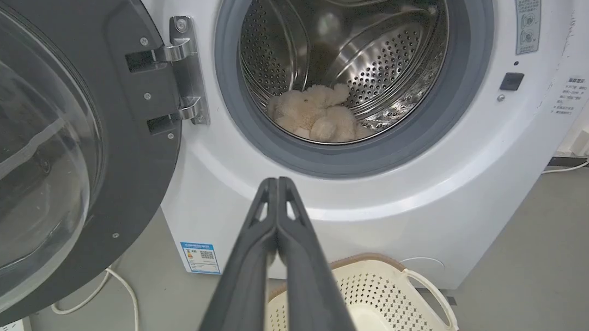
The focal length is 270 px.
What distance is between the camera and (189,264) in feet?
1.922

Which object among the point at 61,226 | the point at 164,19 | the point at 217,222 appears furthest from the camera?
the point at 217,222

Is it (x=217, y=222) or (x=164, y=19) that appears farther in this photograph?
(x=217, y=222)

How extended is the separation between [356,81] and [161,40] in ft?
1.763

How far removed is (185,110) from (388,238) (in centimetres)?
40.4

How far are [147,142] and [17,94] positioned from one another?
141 millimetres

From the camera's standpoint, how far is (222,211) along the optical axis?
1.563 feet

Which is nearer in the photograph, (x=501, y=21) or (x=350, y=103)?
(x=501, y=21)

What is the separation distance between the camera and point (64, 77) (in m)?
0.237

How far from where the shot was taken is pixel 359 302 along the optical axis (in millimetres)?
566

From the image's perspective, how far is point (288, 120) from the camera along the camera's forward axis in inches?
21.40

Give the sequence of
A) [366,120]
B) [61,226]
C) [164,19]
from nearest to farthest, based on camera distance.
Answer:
[61,226] → [164,19] → [366,120]

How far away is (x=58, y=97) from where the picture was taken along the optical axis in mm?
231

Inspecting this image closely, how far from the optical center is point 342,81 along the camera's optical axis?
0.722 metres

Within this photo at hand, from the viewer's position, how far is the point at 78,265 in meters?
0.326

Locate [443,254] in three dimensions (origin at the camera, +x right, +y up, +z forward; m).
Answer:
(0.284, -0.172, 0.512)

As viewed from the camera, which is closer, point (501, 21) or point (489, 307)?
point (501, 21)

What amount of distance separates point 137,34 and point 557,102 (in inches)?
19.55

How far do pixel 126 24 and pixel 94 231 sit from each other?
0.818ft

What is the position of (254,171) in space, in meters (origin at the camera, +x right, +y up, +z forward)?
(-0.069, -0.011, 0.444)

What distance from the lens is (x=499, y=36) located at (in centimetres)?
30.9

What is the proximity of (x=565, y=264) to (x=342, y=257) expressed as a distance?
0.627m

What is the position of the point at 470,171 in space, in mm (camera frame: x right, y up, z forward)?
(264, -10, 405)
